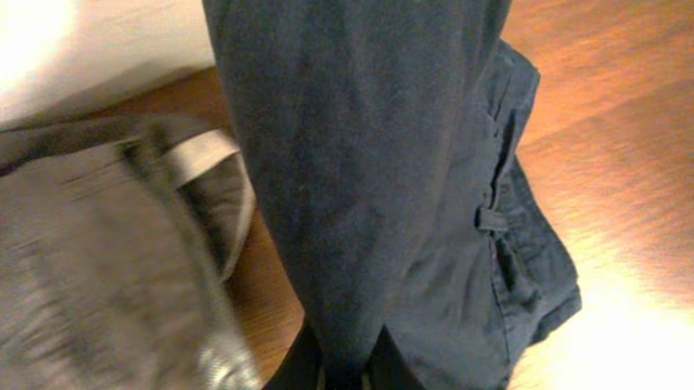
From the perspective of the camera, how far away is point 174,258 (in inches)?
8.92

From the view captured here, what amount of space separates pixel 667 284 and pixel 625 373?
7.5 centimetres

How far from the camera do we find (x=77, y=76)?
0.242 metres

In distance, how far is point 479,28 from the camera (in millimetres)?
169

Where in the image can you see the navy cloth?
(358,163)

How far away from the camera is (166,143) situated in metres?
0.241

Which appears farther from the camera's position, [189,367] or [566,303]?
[566,303]

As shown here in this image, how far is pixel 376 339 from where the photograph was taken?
7.1 centimetres

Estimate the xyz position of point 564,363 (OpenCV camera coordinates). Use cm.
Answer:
(16.0, 12.4, 25.9)

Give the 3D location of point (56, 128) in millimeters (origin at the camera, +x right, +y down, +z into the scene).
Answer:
(-212, -49, 253)

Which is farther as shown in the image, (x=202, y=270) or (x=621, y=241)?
(x=621, y=241)

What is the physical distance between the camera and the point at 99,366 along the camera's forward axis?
228 mm

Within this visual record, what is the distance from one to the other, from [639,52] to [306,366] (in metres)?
0.362

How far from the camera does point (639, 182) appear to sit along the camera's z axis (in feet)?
0.895

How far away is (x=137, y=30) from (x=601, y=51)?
1.140ft

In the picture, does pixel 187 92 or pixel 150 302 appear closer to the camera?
pixel 150 302

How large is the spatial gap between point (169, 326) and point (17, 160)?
0.508ft

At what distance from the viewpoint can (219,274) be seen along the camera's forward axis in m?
0.238
